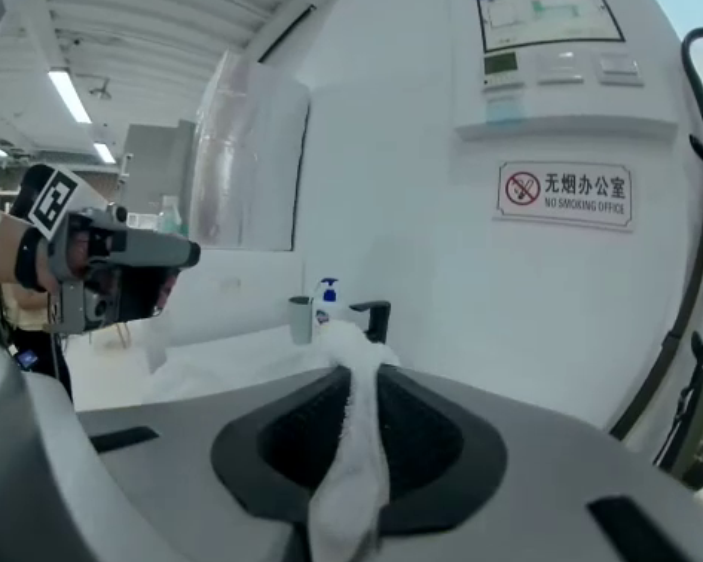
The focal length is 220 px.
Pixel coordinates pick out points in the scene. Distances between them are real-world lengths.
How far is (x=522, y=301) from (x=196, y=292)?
774 millimetres

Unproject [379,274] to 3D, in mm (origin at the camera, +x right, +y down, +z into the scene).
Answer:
(73, -17, 576)

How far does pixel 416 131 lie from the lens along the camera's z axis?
459mm

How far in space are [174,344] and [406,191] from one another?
0.738 metres

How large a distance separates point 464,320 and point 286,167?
76.6 centimetres

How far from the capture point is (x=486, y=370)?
403mm

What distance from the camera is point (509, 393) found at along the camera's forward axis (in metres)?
0.370

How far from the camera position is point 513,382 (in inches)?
14.35

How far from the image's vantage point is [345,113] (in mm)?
616

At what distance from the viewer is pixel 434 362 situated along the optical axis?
48.3 cm

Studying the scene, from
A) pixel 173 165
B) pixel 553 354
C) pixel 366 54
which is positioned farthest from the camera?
pixel 173 165

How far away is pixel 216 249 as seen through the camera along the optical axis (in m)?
0.647

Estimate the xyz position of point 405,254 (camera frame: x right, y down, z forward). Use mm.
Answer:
(128, -61, 520)

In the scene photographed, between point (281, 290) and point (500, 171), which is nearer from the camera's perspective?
point (500, 171)

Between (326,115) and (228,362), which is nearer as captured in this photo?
(228,362)

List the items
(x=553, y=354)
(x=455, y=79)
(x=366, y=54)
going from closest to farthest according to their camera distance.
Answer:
(x=553, y=354) → (x=455, y=79) → (x=366, y=54)

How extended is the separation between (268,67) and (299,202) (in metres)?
0.536

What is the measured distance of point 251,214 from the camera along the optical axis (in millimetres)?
707

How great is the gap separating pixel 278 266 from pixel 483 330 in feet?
2.051

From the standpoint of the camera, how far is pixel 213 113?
52.6cm

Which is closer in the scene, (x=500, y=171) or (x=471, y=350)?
(x=500, y=171)

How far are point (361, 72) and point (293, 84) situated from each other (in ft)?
0.974

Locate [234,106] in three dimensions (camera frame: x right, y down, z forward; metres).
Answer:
(-0.397, -0.556, 0.559)
